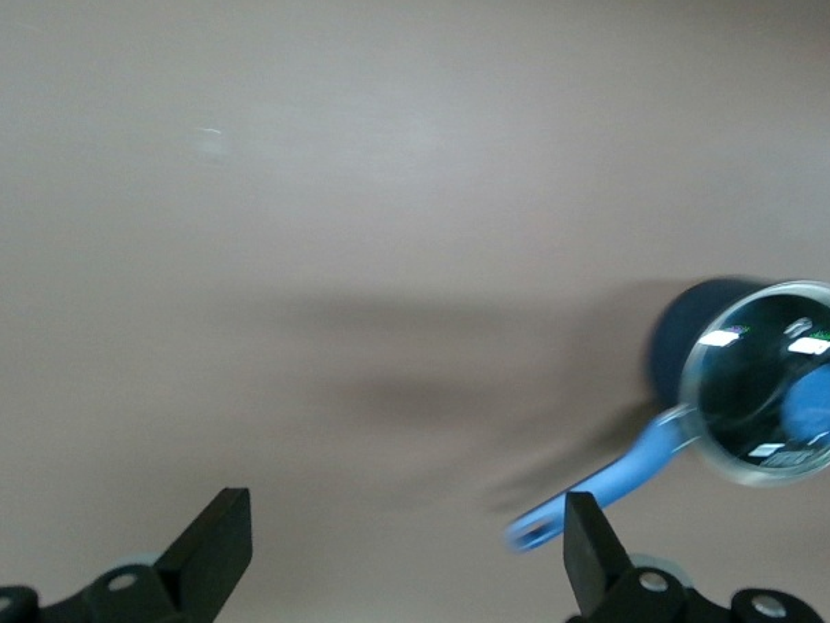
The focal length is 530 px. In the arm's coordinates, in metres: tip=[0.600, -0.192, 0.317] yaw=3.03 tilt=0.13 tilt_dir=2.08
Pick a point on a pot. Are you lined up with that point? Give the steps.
Pot: at (741, 378)
Where the gripper would land: (404, 300)
Offset right in the picture ≈ 0.263 m
Offset up in the picture ≈ -0.054 m
Picture right, in the arm's axes = (cos(yaw), sin(yaw)) = (cos(3.03), sin(3.03)) = (-0.994, 0.111)
Picture up, in the arm's axes = (-sin(yaw), cos(yaw)) = (-0.111, -0.994)
Move = offset right × picture right + offset up × picture up = 0.263 × (-0.994, 0.111) + (-0.054) × (-0.111, -0.994) = (-0.255, 0.083) m
New position = tip + move = (0.600, -0.192) + (-0.255, 0.083) = (0.345, -0.109) m
Distance to move = √((-0.255)² + 0.083²) = 0.268 m
Lined up (within 0.02 m)? 0.268 ≥ 0.02, so no
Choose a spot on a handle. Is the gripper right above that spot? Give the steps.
Handle: at (612, 483)
Where the gripper would land: (404, 300)
Offset right in the picture ≈ 0.161 m
Offset up in the picture ≈ -0.138 m
Picture right, in the arm's axes = (cos(yaw), sin(yaw)) = (cos(3.03), sin(3.03)) = (-0.994, 0.111)
Picture up, in the arm's axes = (-sin(yaw), cos(yaw)) = (-0.111, -0.994)
Move = offset right × picture right + offset up × picture up = 0.161 × (-0.994, 0.111) + (-0.138) × (-0.111, -0.994) = (-0.145, 0.155) m
New position = tip + move = (0.600, -0.192) + (-0.145, 0.155) = (0.455, -0.037) m
Distance to move = √((-0.145)² + 0.155²) = 0.212 m
Lined up (within 0.02 m)? 0.212 ≥ 0.02, so no
